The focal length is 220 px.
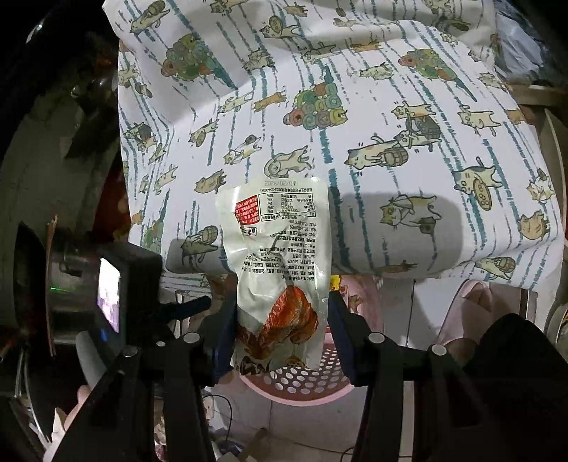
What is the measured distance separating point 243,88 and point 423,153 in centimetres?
24.9

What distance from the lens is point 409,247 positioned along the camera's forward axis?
0.133 meters

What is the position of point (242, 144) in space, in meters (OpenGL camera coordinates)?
(-0.045, 0.102, -0.218)

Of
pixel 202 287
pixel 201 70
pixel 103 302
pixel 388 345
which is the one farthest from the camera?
pixel 202 287

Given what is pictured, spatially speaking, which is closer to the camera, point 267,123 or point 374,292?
point 267,123

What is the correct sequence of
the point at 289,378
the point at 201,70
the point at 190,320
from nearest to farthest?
the point at 201,70, the point at 289,378, the point at 190,320

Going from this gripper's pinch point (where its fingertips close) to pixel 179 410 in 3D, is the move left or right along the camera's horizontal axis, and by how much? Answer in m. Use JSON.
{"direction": "left", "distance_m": 0.030}

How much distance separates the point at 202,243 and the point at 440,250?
0.206m

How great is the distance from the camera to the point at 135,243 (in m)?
0.265

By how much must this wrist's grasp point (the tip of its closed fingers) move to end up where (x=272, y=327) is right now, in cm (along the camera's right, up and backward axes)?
(-0.7, -0.7, 2.7)

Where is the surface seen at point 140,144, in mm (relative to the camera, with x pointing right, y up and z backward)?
(-254, 167, -297)

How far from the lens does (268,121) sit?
0.697 feet

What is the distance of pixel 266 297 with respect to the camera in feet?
0.359

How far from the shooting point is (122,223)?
1.683 feet

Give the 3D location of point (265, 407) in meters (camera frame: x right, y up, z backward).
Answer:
(-0.049, -0.458, -0.465)

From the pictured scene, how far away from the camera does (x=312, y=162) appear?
6.99 inches

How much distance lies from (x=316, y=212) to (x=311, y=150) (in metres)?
0.082

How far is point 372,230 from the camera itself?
0.146m

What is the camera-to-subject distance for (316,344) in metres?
0.113

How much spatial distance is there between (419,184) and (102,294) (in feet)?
0.829

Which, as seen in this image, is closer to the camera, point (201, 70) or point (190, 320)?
point (201, 70)

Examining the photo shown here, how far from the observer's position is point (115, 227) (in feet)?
1.645

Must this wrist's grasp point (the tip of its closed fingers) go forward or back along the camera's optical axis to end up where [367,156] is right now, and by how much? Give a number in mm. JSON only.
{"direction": "forward", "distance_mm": 29}

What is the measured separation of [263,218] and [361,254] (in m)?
0.073

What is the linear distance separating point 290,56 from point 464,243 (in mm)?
296

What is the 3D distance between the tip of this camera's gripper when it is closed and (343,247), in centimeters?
5.6

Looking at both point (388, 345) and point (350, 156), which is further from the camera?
point (350, 156)
